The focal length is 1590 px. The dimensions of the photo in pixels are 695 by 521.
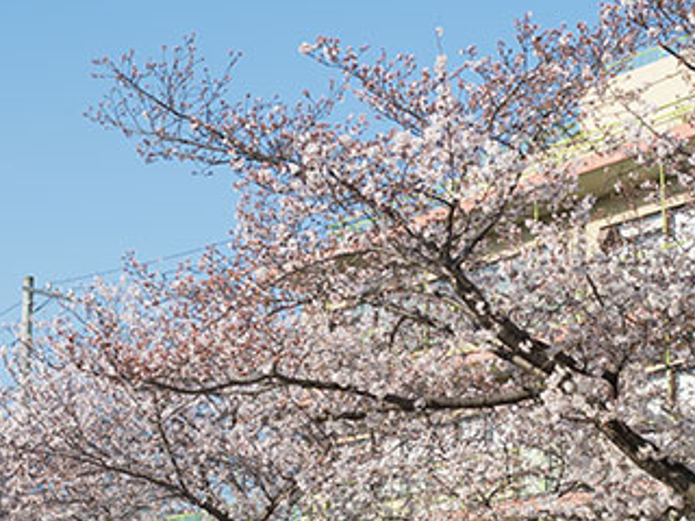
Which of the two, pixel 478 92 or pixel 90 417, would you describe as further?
pixel 90 417

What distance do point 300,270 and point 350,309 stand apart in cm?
95

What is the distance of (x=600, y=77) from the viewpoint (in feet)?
55.4

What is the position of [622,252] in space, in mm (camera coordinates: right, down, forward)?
(2794, -85, 16107)

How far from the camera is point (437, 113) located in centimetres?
1585

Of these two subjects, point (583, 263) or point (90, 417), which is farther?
point (90, 417)

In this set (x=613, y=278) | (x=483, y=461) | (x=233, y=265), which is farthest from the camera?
(x=483, y=461)

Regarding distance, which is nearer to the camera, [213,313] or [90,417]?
[213,313]

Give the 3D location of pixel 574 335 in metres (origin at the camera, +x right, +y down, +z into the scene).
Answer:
(2.20, 0.72, 15.32)

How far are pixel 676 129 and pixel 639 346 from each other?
385cm

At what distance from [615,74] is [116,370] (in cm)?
683

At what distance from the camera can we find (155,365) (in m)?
18.8

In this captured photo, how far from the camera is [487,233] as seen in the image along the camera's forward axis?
1616 centimetres

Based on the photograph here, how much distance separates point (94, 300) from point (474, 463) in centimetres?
621

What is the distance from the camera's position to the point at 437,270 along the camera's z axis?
15475 mm

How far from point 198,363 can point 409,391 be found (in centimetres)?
250

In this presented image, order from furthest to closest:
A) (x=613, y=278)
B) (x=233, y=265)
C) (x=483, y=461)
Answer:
1. (x=483, y=461)
2. (x=233, y=265)
3. (x=613, y=278)

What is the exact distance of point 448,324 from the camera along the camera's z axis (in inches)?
640

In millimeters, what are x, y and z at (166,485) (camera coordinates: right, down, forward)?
(-2517, 3131, 22343)

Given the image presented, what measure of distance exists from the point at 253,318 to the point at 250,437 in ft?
15.1

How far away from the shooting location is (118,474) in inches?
914

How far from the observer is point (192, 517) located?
30.7m

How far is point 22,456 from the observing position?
940 inches
